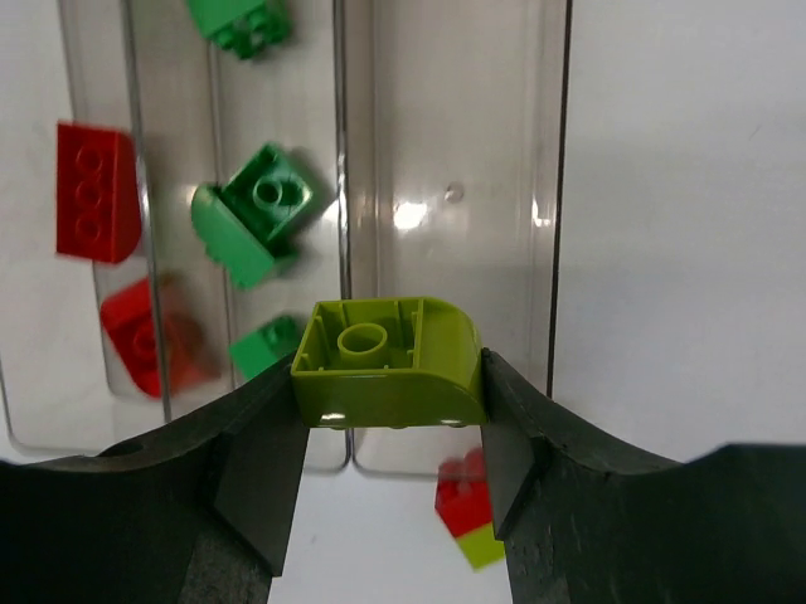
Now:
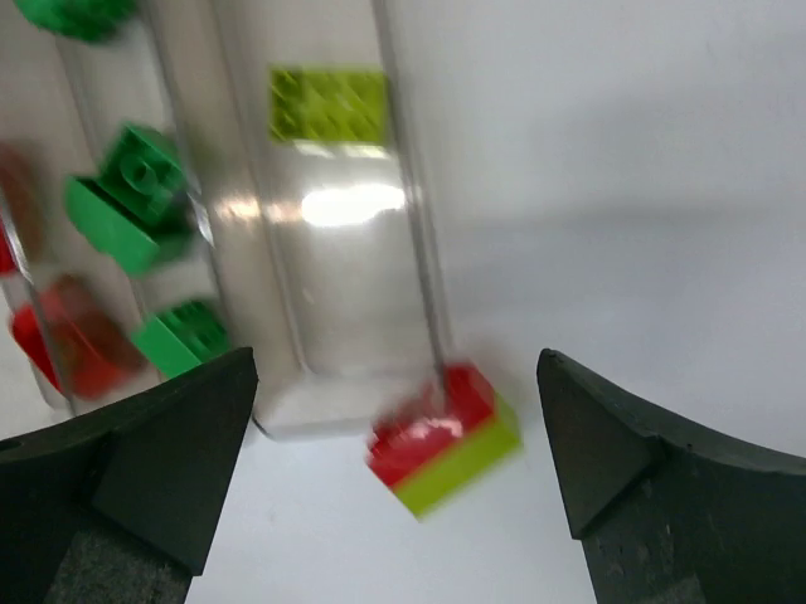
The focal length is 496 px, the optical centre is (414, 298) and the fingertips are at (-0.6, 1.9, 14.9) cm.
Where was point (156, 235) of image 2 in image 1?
[275, 254]
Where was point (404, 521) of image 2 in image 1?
[460, 569]
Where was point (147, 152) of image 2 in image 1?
[277, 171]
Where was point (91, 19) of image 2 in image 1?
[250, 37]
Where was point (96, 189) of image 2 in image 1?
[224, 200]
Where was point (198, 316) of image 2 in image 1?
[290, 333]
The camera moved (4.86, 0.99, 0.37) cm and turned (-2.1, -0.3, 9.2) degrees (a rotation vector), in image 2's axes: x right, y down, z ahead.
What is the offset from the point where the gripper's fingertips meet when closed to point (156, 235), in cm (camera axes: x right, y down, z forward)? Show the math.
Match in image 1: (275, 254)
Lens distortion: small
Without the rotation = (275, 254) rotated by (2.1, 0.3, -9.2) degrees = (271, 258)
Shift in x = 271 − 156 = 115 px
Pixels from centre = 271 − 414 = -143 px
Depth = (focal length × move right − pixels from centre × move ahead) ÷ shift = (496 × 4.86 − (-143) × 0.37) ÷ 115 = (2410.56 − (-52.91)) ÷ 115 = 2463.47 ÷ 115 = 21.4 cm
Right of the camera = (x − centre x) × depth ÷ focal length = (156 − 414) × 21.4 ÷ 496 = -11.1 cm
Down from the camera = (y − centre y) × depth ÷ focal length = (235 − 298) × 21.4 ÷ 496 = -2.7 cm
From the fingertips = (right, down, depth) − fingertips = (-11.1, -2.7, 21.4) − (-0.6, 1.9, 14.9) = (-10.5, -4.6, 6.5) cm
Would the fingertips close on that exact spot? no
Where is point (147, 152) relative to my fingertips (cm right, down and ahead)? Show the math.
Match in image 1: (277, 171)
Lens distortion: small
Without the rotation = (277, 171) rotated by (2.1, 0.3, -9.2) degrees = (258, 175)
Shift in x = 258 − 147 = 111 px
Pixels from centre = 258 − 414 = -156 px
Depth = (focal length × move right − pixels from centre × move ahead) ÷ shift = (496 × 4.86 − (-156) × 0.37) ÷ 111 = (2410.56 − (-57.72)) ÷ 111 = 2468.28 ÷ 111 = 22.2 cm
Right of the camera = (x − centre x) × depth ÷ focal length = (147 − 414) × 22.2 ÷ 496 = -12.0 cm
Down from the camera = (y − centre y) × depth ÷ focal length = (152 − 298) × 22.2 ÷ 496 = -6.5 cm
From the fingertips = (right, down, depth) − fingertips = (-12.0, -6.5, 22.2) − (-0.6, 1.9, 14.9) = (-11.4, -8.4, 7.3) cm
Would the fingertips close on that exact spot? no
